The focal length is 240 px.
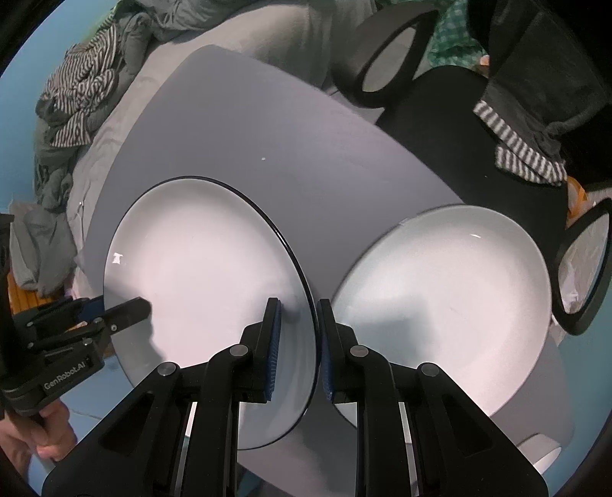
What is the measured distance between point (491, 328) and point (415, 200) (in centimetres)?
10.6

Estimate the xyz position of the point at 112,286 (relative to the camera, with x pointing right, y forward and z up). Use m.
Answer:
(-0.131, 0.130, -0.028)

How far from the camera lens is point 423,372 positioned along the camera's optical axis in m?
0.063

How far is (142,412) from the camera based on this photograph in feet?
0.157

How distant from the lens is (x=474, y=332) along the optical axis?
118mm

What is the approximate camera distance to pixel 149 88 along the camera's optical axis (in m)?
0.504

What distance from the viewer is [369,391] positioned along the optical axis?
5.7cm

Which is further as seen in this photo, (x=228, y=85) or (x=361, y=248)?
(x=228, y=85)

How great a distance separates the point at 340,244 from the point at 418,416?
4.60 inches

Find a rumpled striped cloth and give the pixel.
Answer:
[80, 103]

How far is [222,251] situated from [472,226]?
136 mm

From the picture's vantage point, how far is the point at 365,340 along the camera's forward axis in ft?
0.425

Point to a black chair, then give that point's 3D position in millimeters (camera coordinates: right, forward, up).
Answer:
[420,99], at (216, 308, 254)

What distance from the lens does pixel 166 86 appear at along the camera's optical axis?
19.3 cm

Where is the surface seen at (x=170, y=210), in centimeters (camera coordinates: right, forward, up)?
(-7.2, 12.2, 2.1)

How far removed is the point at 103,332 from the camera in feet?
0.309

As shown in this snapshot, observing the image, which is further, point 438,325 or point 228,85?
point 228,85

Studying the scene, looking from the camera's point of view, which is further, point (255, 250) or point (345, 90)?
point (345, 90)

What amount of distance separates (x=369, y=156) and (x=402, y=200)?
3.7 centimetres
